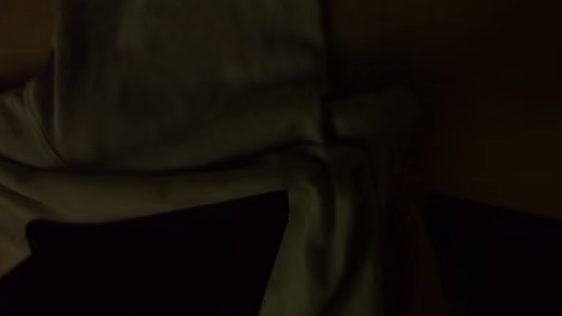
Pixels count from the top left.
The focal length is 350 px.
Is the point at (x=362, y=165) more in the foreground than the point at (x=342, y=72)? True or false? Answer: True
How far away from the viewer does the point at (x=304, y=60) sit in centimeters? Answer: 13.9 cm
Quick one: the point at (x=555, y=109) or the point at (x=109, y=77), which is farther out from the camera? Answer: The point at (x=109, y=77)
